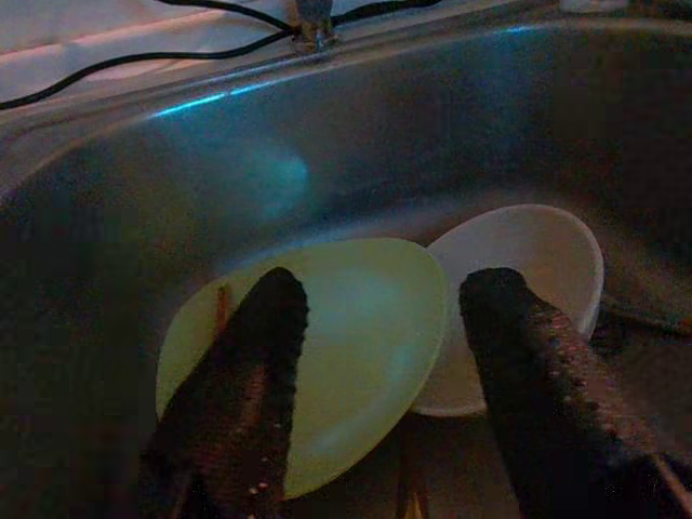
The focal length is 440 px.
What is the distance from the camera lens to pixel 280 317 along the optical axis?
81 mm

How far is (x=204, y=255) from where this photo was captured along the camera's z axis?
367mm

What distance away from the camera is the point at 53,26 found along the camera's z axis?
0.347m

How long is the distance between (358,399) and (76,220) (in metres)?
0.213

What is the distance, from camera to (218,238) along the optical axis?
370 millimetres

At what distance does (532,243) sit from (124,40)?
364 millimetres

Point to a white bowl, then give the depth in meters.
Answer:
(546,254), 0.281 meters

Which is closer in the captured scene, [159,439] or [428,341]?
[159,439]

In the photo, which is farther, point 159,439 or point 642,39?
point 642,39

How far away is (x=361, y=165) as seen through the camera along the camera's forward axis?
1.268ft

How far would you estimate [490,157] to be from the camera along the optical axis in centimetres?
41.0

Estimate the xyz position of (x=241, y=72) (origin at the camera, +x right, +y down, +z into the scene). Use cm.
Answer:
(-8.5, -14.5, 33.9)

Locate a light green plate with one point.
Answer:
[346,346]

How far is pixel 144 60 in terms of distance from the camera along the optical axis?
368 millimetres

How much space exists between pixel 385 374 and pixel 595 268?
13.6 centimetres

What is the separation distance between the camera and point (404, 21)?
0.384 meters

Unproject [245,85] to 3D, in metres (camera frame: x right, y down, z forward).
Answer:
(-0.080, -0.131, 0.330)

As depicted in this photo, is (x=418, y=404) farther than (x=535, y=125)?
No

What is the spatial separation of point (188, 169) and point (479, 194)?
26.7cm
